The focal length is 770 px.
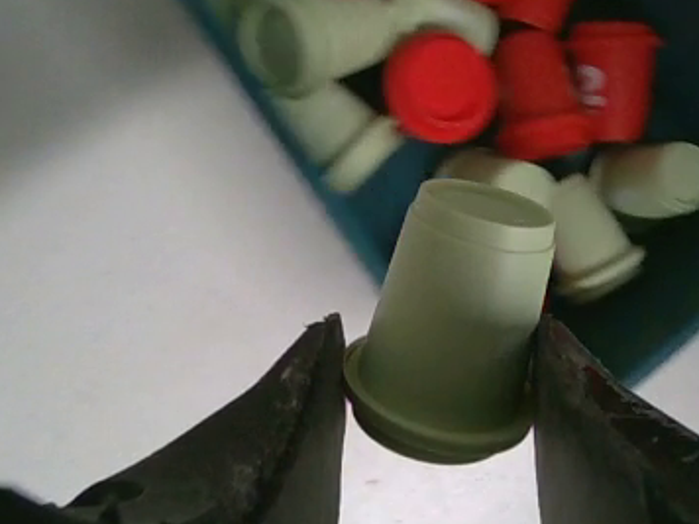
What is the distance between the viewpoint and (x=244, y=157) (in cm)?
27.2

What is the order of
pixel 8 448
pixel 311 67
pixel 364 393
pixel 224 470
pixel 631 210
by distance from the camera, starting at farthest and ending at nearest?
pixel 631 210 → pixel 8 448 → pixel 311 67 → pixel 364 393 → pixel 224 470

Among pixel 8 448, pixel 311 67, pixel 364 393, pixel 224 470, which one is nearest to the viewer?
pixel 224 470

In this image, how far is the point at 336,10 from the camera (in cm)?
23.1

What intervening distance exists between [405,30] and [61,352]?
15.7 cm

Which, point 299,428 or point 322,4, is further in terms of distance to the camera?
point 322,4

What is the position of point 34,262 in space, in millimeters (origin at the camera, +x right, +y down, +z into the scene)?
(-104, 0, 260)

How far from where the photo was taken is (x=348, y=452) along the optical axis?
0.284m

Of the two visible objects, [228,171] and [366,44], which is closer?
[366,44]

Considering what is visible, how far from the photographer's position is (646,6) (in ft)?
0.926

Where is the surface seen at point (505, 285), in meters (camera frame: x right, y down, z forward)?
(0.025, 0.004, 0.121)

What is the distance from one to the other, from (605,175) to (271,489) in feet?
0.794

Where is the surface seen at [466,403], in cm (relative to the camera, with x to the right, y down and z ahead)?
(1.9, 2.3, 12.6)

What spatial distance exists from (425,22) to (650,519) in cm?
21.2

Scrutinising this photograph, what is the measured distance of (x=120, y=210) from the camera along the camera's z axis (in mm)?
264

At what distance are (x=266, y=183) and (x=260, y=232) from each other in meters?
0.018

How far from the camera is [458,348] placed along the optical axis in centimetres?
12.4

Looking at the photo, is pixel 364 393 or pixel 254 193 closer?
pixel 364 393

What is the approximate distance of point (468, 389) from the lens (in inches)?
4.94

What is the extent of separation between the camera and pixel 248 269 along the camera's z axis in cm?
27.4

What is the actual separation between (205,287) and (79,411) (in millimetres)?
58

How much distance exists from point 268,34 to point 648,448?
0.183m

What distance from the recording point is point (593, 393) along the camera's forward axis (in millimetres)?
101
